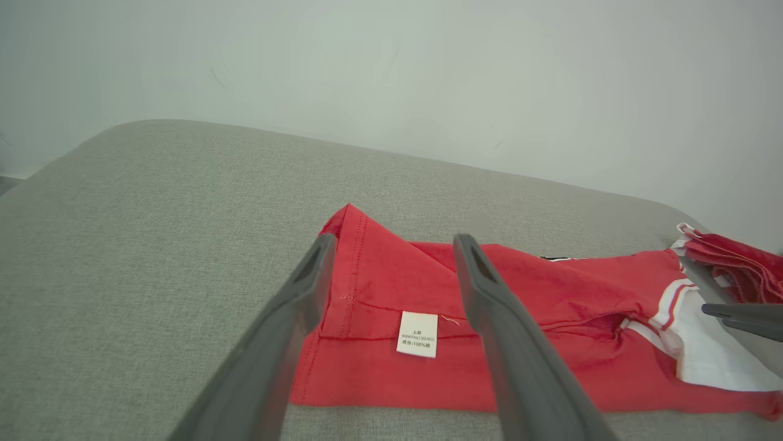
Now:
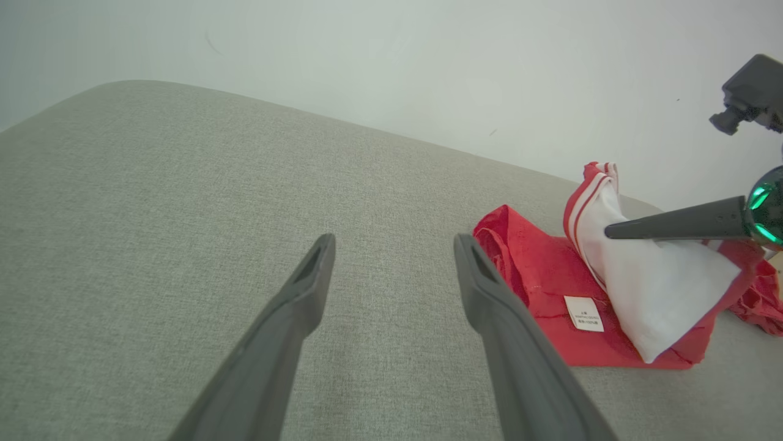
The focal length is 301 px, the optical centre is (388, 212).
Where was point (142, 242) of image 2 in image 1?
[159, 294]
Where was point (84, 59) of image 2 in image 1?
[94, 101]
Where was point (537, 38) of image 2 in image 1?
[537, 47]
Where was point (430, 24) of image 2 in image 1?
[429, 42]
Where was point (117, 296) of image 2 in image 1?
[138, 353]
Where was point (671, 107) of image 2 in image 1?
[679, 104]
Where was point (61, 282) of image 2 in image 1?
[82, 342]
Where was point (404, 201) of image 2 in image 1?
[416, 227]
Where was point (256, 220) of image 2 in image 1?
[270, 262]
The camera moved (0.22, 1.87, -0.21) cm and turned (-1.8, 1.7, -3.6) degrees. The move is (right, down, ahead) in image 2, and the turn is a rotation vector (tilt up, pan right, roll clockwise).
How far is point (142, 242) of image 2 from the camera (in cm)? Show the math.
Match in image 1: (159, 294)
Lens distortion: small
Without the rotation = (159, 294) rotated by (1.8, -1.7, 3.6) degrees = (142, 271)
Shift in y = 271 - 242 = 29 px
Pixels from centre = 271 - 212 = 59 px
Depth = (focal length · move down - pixels from centre · move ahead) / shift = (301 · 1.87 - 59 · (-0.21)) / 29 = (562.87 - (-12.39)) / 29 = 575.26 / 29 = 19.8 cm
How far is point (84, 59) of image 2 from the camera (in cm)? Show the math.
Match in image 1: (94, 101)
Lens distortion: too large to triangulate
Depth by eye ≈ 50.8 cm
